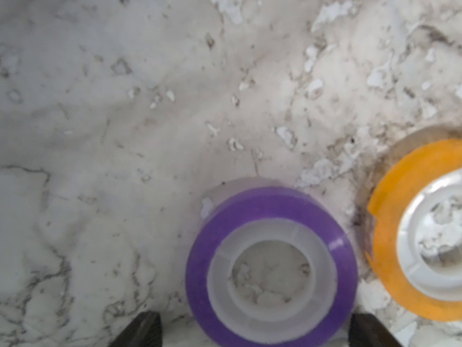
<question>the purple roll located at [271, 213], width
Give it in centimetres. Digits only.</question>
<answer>5.2</answer>
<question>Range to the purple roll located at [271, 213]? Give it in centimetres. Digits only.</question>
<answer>8.2</answer>
